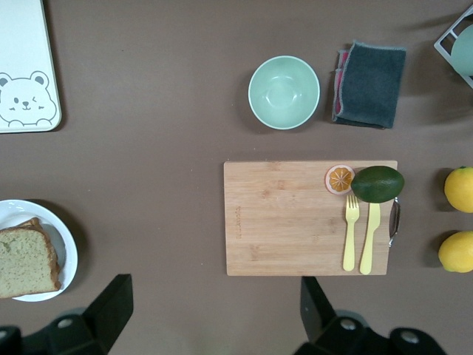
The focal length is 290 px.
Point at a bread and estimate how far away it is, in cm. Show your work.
Position in the image: (28, 257)
Endpoints: (20, 223), (31, 293)
Size in pixels = √((31 − 20)² + (293 − 223)²) = 71 px
Real size ≈ 14.3 cm
Depth = focal length × real size / size in pixels = 290 × 14.3 / 71 = 58.4 cm
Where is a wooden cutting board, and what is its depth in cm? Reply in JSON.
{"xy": [286, 225], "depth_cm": 57.2}
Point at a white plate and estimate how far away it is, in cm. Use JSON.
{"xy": [15, 211], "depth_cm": 57.5}
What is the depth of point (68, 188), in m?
0.59
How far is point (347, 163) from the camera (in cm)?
54.3
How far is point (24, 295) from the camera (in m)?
0.60
